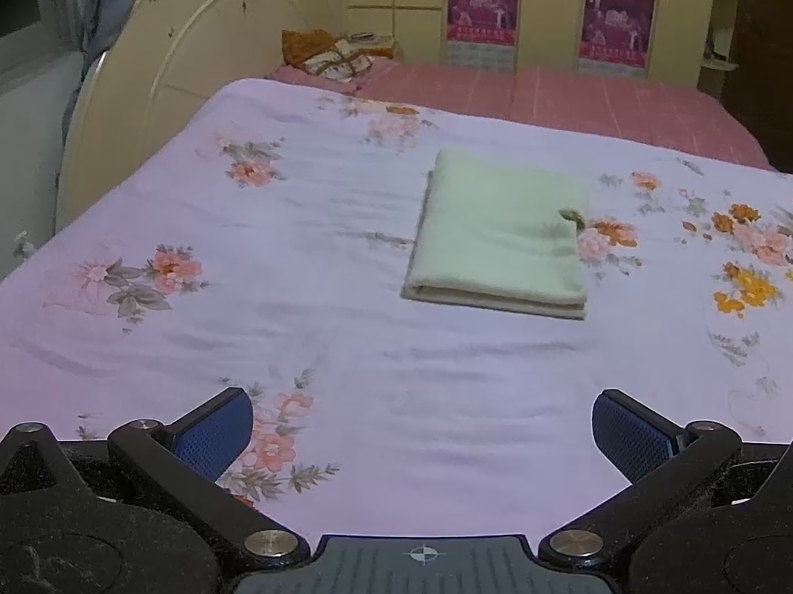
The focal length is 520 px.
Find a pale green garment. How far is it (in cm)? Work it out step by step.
Pixel: (495, 241)
Edge pixels: (421, 222), (575, 241)
Apparent size = √((575 − 421)² + (241 − 222)²) = 155 px
True size ≈ 18.4 cm
Distance = focal length × true size ÷ apparent size = 520 × 18.4 ÷ 155 = 61.7 cm
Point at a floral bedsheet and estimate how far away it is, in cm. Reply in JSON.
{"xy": [251, 256], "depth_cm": 53.6}
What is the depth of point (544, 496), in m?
0.33
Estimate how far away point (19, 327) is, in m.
0.42
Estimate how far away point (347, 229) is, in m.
0.59
